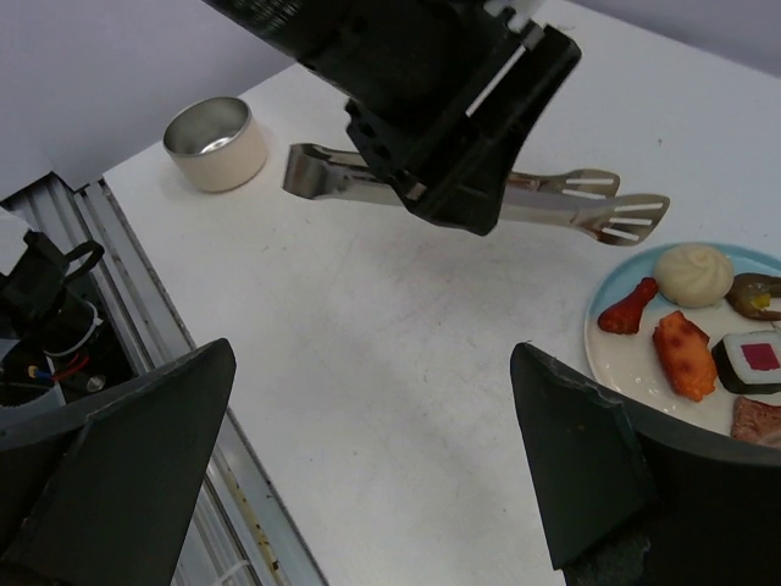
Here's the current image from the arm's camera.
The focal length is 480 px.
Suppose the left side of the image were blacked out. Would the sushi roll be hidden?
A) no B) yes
A
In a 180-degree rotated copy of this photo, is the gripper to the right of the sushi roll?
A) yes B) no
A
